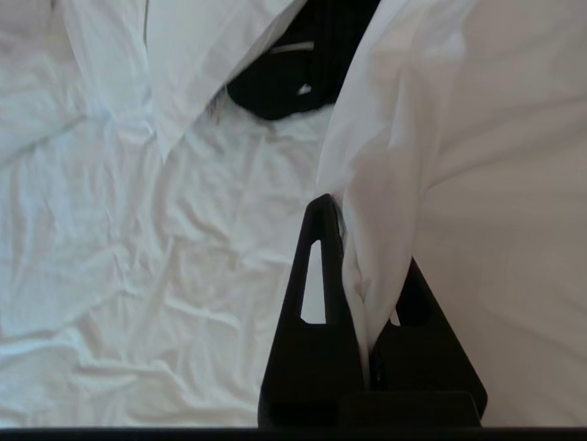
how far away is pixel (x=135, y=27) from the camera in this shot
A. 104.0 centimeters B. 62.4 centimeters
B
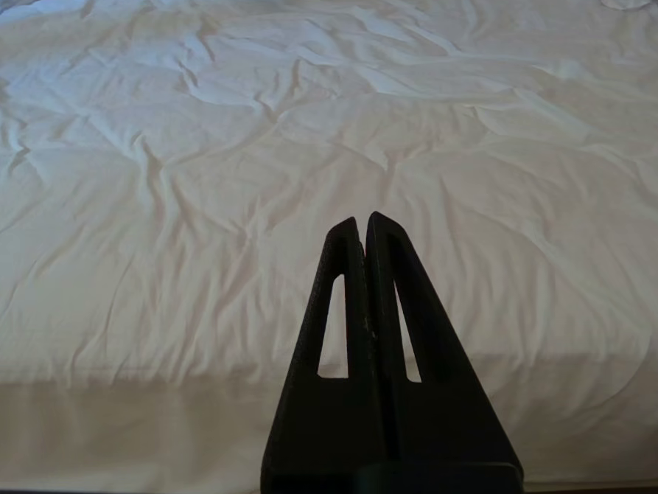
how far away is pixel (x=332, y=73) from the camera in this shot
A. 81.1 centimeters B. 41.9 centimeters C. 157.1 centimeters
A
